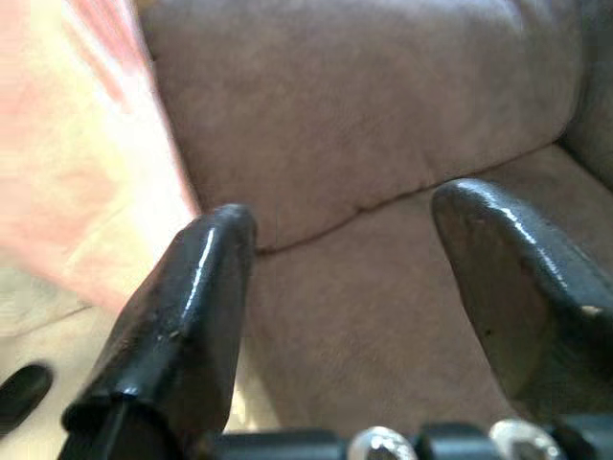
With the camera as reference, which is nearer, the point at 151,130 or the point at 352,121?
the point at 151,130

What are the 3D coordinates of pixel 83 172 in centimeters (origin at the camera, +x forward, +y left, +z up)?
(21.8, 12.4, 2.6)

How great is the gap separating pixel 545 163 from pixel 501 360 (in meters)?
0.54

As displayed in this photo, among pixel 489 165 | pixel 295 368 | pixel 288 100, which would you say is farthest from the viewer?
pixel 489 165

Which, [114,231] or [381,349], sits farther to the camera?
[381,349]

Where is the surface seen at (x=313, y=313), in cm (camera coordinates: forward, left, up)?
(37.7, -1.0, -9.3)

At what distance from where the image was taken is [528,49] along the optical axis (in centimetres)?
45.1

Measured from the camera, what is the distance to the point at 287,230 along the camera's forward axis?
34.5cm

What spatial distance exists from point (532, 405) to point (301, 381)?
0.34m

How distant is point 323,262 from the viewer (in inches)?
15.38

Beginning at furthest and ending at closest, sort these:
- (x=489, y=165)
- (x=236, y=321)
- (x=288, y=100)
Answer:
(x=489, y=165)
(x=288, y=100)
(x=236, y=321)

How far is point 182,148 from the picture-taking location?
33.4 cm

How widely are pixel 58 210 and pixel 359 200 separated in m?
0.24

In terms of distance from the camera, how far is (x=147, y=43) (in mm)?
347

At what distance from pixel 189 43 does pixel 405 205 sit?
261 mm

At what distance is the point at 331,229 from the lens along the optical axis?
1.213 ft

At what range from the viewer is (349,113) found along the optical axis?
34.4 cm

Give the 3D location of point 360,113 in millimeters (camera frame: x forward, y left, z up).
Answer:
(348, -52, 95)

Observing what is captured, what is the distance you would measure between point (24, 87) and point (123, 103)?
49 millimetres

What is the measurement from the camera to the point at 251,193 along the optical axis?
325mm

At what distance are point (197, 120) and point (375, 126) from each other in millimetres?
158

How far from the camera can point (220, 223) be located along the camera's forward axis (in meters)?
0.08

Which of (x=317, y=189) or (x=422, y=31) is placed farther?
(x=422, y=31)
